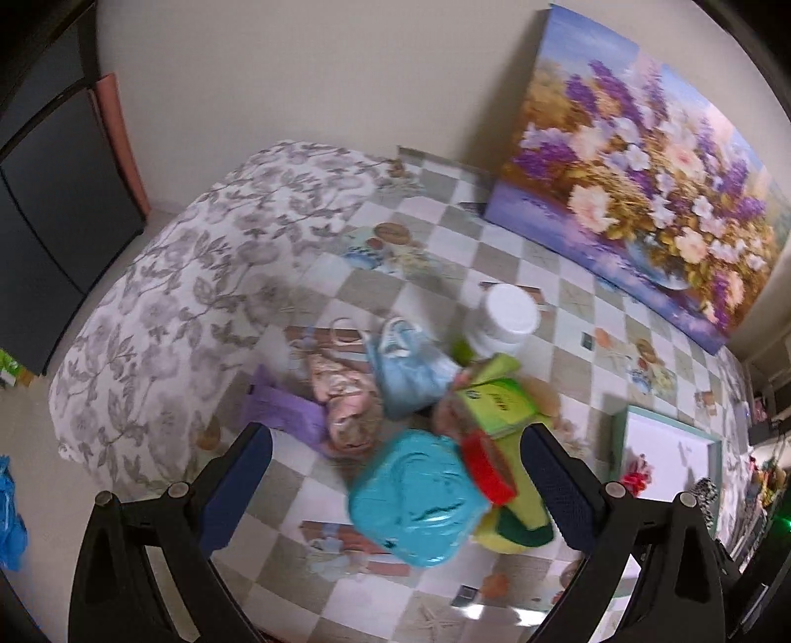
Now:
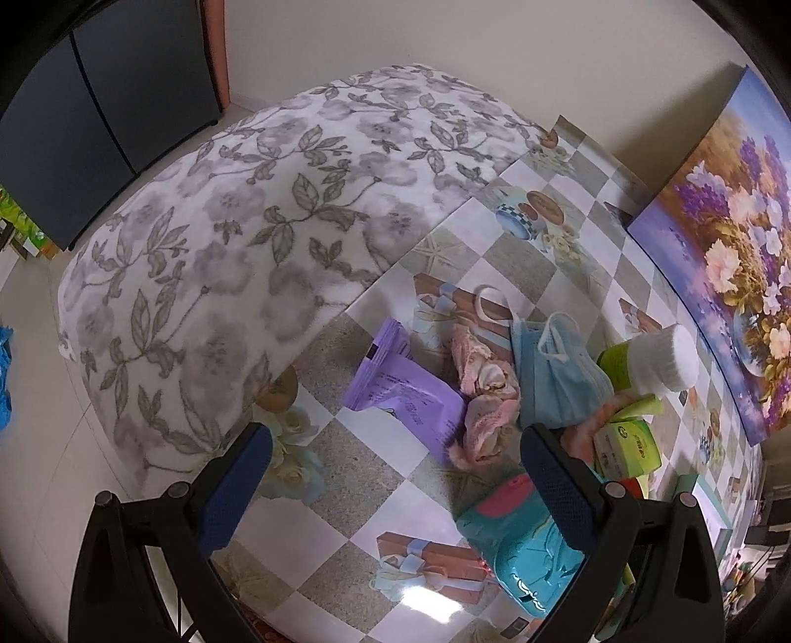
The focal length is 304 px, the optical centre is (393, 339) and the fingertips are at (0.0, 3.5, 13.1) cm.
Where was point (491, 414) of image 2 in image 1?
[334, 410]
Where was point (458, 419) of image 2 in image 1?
[322, 421]
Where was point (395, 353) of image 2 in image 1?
[262, 386]
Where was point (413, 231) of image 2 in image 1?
[278, 296]
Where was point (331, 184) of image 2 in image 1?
[219, 279]
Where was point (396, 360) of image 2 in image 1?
[262, 390]
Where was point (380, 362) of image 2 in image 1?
[255, 394]
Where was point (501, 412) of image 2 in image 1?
[342, 407]
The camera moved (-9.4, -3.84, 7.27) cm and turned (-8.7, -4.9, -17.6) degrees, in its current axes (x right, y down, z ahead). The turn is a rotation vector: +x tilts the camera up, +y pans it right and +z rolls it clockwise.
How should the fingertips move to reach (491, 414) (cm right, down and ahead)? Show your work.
Same point in image 1: (334, 410)
Lens distortion: small
Without the rotation = (334, 410) rotated by (8.7, 4.9, 17.6) degrees = (350, 346)
Parallax in x = 350 - 491 = -141 px
Pixels from centre = 350 - 393 = -43 px
Depth = (focal length × move right - pixels from centre × move ahead) / parallax = (304 × (-9.4) - (-43) × 7.27) / (-141) = (-2857.6 - (-312.61)) / (-141) = -2544.99 / (-141) = 18.0 cm
Right of the camera ≈ 6.2 cm
Down from the camera ≈ 4.7 cm
Offset = (right, down, depth) - fingertips = (6.2, 4.7, 18.0) - (0.0, 3.5, 13.1) = (6.2, 1.2, 4.9) cm
Would the fingertips close on that exact spot? no
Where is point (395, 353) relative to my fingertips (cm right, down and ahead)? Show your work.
Same point in image 1: (262, 386)
Lens distortion: too large to triangulate
Depth by eye ≈ 18.2 cm
Right of the camera = (x - centre x) × depth / focal length = (395 - 393) × 18.2 / 304 = 0.1 cm
Down from the camera = (y - centre y) × depth / focal length = (353 - 339) × 18.2 / 304 = 0.8 cm
Offset = (right, down, depth) - fingertips = (0.1, 0.8, 18.2) - (0.0, 3.5, 13.1) = (0.1, -2.7, 5.1) cm
Would the fingertips close on that exact spot? no
